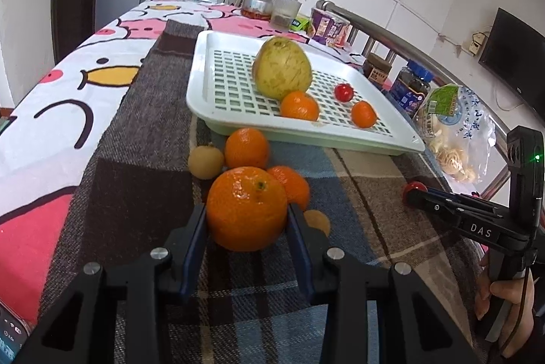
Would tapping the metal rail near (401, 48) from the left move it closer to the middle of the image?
no

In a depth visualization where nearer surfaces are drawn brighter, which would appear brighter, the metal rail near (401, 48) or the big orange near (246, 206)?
the big orange

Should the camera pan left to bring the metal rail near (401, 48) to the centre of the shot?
no

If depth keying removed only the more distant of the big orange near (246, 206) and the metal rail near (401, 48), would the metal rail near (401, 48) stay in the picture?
no

